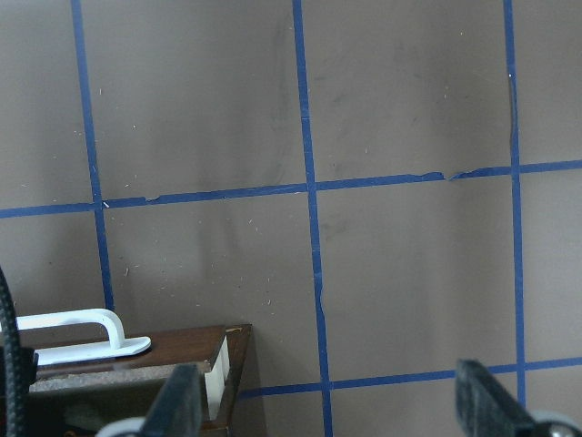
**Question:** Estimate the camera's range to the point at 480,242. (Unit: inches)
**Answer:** 19.6 inches.

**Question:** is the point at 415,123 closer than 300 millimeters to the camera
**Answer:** No.

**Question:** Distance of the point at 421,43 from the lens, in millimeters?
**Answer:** 474 millimeters.

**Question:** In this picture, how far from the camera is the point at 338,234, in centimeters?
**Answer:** 49.2 centimeters.

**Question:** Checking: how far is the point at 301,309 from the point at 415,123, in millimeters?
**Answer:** 253 millimeters.

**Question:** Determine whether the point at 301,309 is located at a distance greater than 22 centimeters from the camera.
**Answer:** Yes.

